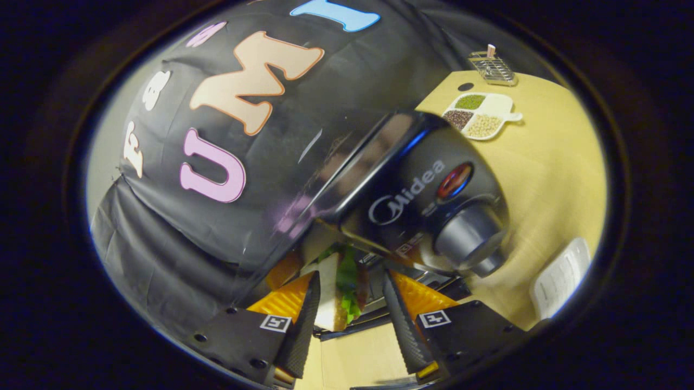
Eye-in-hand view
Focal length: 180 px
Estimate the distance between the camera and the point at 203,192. 20.5 inches.
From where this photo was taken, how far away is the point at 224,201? 22.2 inches.
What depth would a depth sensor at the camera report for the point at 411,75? 14.7 inches.
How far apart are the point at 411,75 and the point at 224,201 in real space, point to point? 32.3 inches.
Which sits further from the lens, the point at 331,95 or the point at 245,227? The point at 245,227.
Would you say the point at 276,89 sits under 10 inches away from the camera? No.
